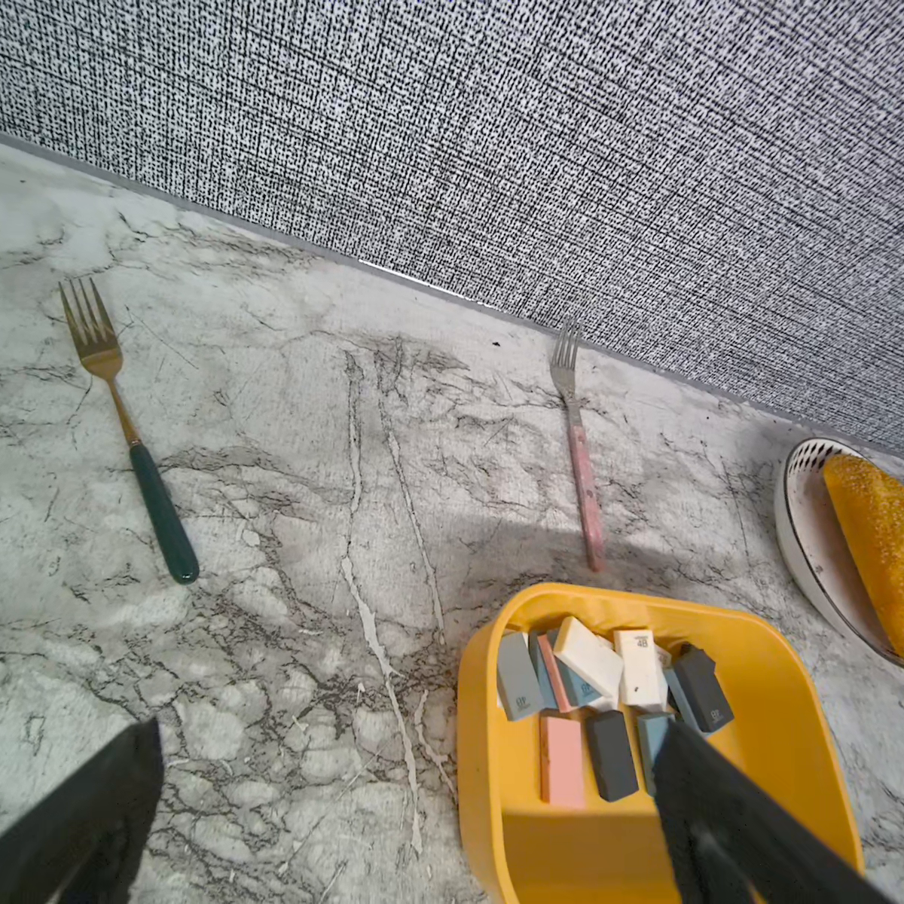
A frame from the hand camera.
lateral correction for the green-handled fork at pixel [97, 346]	186 millimeters to the left
axial distance tip to the dark grey eraser at pixel [519, 688]	149 millimeters
the dark grey eraser at pixel [519, 688] side relative to gripper (left/right)	right
